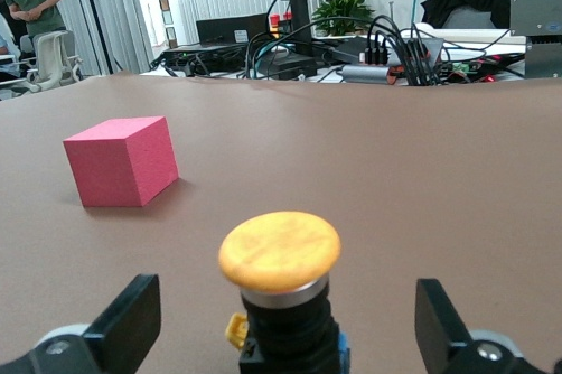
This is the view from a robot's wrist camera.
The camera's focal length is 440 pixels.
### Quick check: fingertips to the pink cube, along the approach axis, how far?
175 mm

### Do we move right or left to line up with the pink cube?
Left

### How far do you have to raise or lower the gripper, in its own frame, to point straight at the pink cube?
Up 29 mm

